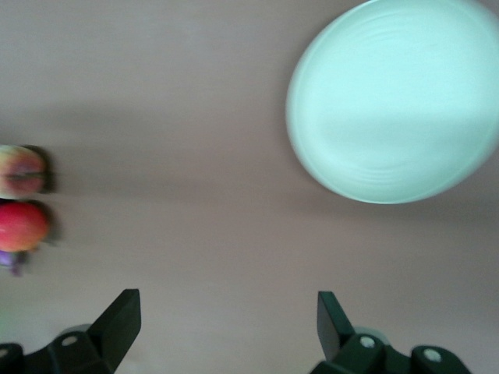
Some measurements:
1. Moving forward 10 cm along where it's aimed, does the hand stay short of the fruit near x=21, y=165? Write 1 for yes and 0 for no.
1
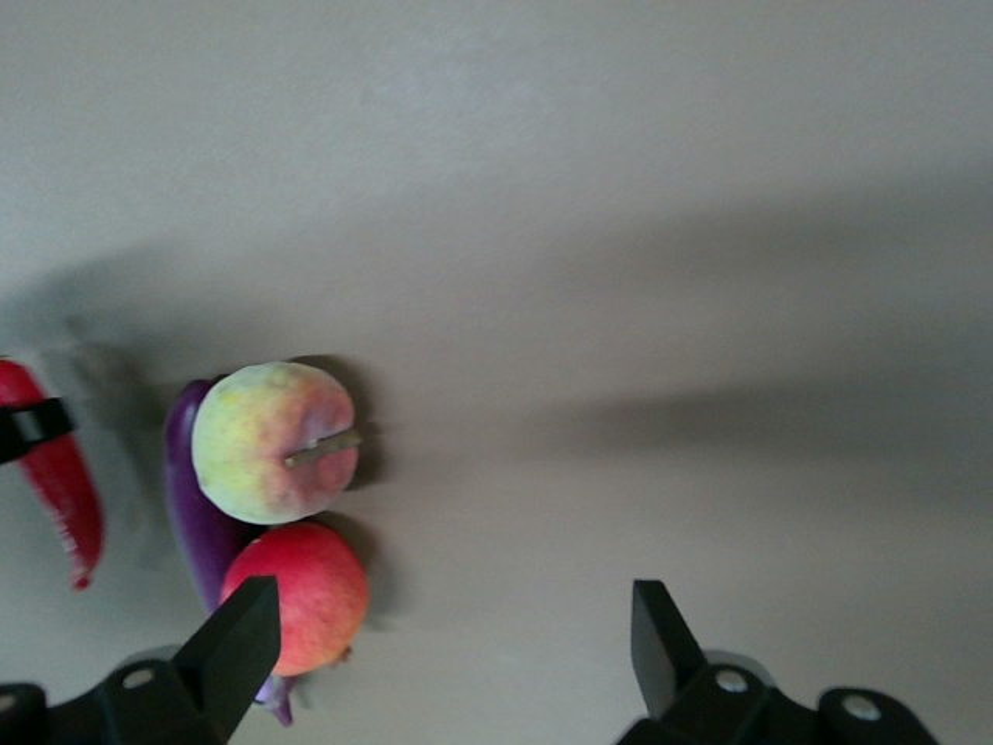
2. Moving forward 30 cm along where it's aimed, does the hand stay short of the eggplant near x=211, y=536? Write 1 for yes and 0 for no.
0
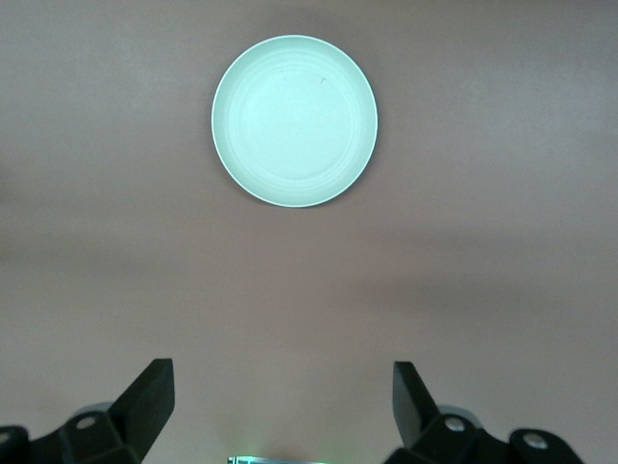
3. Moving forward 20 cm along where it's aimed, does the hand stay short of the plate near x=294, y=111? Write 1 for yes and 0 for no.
1
